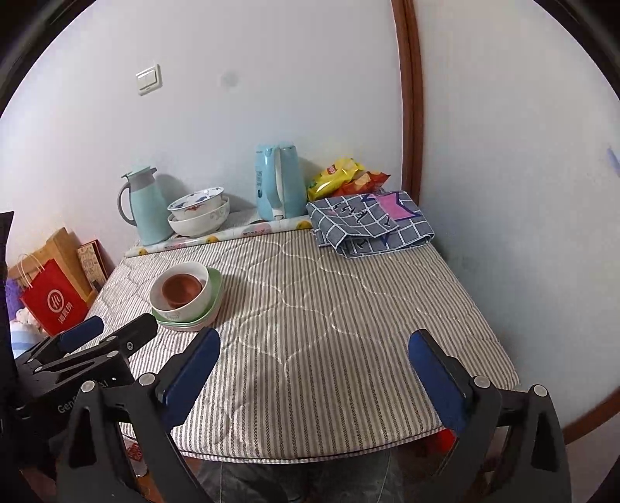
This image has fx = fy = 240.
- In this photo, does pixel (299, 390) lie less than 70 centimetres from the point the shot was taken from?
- Yes.
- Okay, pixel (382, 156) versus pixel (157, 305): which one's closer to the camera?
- Pixel (157, 305).
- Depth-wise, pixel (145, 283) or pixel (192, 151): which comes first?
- Pixel (145, 283).
